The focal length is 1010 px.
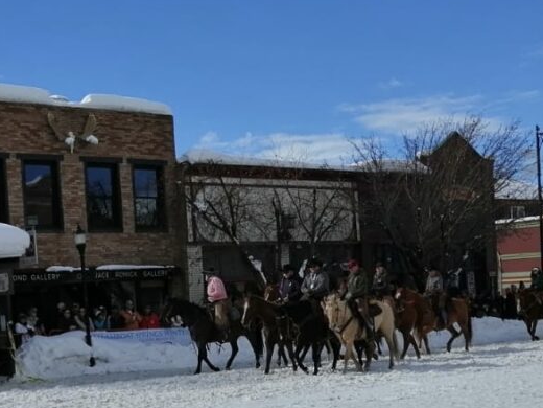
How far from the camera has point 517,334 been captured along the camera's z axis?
1171 inches

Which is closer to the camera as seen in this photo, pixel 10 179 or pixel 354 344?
pixel 354 344

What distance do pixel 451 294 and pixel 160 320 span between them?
7394 mm

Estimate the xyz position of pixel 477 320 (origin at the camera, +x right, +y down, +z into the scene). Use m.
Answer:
(6.27, 3.55, 30.43)

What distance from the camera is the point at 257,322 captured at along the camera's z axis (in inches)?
811

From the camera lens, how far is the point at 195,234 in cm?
3337

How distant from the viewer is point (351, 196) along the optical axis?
37.3 metres

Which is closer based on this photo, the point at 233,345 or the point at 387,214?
the point at 233,345

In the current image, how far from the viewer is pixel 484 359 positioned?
2010 cm

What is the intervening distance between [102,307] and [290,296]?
10436mm

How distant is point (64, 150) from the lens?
1235 inches

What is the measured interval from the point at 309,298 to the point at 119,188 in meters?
13.5

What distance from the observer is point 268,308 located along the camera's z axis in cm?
2019

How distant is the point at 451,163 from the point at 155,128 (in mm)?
10774

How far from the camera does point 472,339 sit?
27.9m

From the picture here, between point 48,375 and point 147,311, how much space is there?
7.82 meters

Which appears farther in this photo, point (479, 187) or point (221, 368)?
point (479, 187)

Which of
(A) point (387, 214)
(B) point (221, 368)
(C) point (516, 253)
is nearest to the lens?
(B) point (221, 368)

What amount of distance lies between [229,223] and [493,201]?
393 inches

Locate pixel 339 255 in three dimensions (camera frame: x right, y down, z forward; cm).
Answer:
(254, 192, 3750)

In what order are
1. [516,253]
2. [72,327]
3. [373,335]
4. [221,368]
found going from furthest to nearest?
[516,253] > [72,327] > [221,368] > [373,335]

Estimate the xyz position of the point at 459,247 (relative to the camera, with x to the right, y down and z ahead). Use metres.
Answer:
(6.72, 1.55, 35.74)

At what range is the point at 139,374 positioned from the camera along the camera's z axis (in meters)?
22.7
